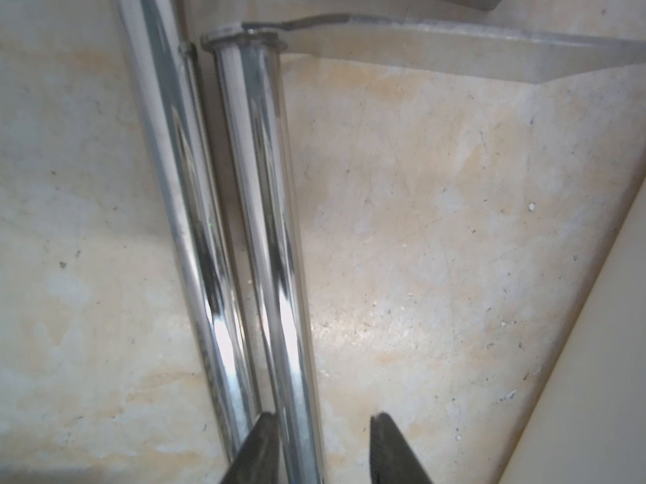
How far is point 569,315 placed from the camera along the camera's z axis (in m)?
0.194

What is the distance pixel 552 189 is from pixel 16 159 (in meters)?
0.237

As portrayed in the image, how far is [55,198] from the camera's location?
0.117 m

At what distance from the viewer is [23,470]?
0.149 metres

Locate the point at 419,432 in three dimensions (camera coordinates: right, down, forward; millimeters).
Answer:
(60, 113, 199)

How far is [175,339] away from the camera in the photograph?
5.74 inches

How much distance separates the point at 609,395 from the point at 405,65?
0.600ft

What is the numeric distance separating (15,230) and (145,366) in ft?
0.248

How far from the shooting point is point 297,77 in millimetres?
123

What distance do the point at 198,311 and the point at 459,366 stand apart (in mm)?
153

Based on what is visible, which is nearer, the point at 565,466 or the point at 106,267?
the point at 106,267

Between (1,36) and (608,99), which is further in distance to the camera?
(608,99)

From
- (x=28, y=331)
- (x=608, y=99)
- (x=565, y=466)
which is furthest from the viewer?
(x=565, y=466)

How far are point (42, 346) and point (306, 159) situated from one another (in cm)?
14.0

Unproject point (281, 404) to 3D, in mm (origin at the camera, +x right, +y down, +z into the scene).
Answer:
(-19, 69, 141)

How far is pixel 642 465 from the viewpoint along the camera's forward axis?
145 mm

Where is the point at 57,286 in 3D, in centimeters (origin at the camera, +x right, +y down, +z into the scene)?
(-11.2, 1.8, 12.7)

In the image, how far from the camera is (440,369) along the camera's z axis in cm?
18.6

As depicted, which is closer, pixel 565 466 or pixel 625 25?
pixel 625 25

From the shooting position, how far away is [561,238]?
0.576 feet

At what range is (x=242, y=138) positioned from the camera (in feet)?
0.337

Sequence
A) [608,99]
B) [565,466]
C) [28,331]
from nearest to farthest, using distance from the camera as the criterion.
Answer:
[28,331], [608,99], [565,466]

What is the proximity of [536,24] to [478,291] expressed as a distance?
0.120 meters
